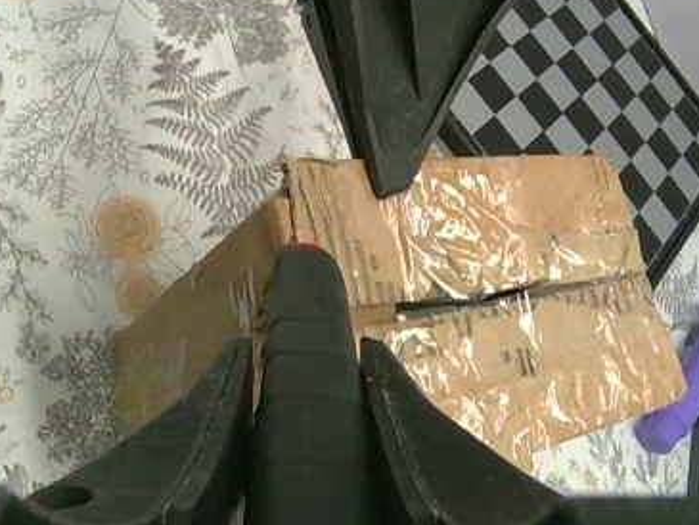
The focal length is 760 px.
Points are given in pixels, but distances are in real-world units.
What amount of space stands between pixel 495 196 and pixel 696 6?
0.644m

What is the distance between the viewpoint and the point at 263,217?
24.9 centimetres

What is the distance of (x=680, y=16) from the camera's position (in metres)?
0.812

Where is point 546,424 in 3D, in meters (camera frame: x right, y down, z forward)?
(0.067, 0.056, 0.262)

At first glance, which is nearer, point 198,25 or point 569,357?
point 569,357

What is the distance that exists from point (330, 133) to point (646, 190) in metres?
0.305

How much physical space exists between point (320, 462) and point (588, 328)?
20.4 centimetres

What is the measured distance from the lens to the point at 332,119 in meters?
0.542

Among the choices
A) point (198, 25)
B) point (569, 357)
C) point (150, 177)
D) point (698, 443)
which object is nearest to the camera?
point (569, 357)

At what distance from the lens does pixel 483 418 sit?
0.248 meters

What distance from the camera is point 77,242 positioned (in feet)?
1.376

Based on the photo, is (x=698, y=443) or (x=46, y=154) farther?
(x=698, y=443)

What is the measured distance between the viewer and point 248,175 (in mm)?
491

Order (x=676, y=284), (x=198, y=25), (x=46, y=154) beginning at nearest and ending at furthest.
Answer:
(x=46, y=154)
(x=198, y=25)
(x=676, y=284)

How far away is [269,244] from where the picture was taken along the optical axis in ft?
0.798

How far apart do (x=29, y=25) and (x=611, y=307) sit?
0.370m

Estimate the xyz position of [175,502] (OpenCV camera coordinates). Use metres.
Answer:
(-0.017, 0.023, 0.071)

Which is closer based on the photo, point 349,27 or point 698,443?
point 349,27

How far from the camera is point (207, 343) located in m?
0.288

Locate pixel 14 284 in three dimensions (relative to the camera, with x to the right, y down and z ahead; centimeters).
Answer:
(-18.0, 1.2, 39.4)

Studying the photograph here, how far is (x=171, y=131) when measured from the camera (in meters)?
0.473

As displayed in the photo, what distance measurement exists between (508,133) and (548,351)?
1.183 ft

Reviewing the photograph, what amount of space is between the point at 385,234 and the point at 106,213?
9.30 inches
